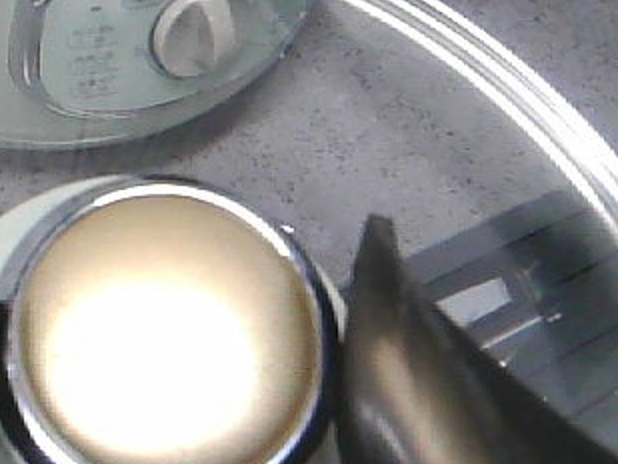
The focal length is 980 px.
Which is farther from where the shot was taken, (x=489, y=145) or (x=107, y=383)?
(x=489, y=145)

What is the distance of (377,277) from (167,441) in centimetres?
2.9

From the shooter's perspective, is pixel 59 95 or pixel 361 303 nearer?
pixel 361 303

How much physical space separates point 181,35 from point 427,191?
0.459 feet

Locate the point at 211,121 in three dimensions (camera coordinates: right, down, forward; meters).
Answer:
(-0.042, -0.047, 0.417)

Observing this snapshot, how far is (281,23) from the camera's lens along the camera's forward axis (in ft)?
1.181

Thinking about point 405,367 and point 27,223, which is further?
point 27,223

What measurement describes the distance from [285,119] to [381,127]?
0.042 m

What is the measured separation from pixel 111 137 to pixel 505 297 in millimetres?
180

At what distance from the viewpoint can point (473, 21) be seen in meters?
0.479

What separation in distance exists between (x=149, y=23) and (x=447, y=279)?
17.4cm

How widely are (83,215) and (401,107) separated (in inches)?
13.07

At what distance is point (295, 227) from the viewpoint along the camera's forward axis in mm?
396

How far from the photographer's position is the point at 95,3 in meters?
0.302

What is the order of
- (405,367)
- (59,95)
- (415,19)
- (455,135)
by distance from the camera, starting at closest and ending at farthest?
1. (405,367)
2. (415,19)
3. (59,95)
4. (455,135)

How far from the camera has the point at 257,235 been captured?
123mm

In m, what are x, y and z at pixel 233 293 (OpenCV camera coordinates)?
(-0.009, 0.007, 0.119)

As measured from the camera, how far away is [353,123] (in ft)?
1.413

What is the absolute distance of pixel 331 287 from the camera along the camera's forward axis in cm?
12.5

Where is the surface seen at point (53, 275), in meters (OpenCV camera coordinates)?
(-0.030, 0.005, 0.116)

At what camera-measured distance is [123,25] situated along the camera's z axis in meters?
0.311

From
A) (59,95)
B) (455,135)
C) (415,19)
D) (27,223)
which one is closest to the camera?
(27,223)

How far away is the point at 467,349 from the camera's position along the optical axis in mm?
101
